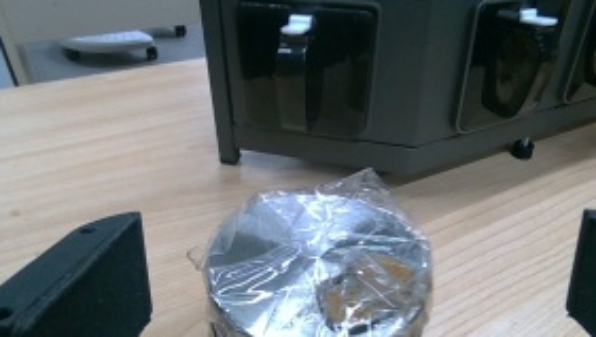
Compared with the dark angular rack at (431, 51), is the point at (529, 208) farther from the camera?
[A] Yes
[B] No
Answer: A
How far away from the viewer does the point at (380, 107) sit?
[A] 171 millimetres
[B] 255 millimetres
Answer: B
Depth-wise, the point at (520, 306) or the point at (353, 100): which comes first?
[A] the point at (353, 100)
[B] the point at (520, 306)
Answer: B
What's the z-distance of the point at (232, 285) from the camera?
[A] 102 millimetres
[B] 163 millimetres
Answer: A
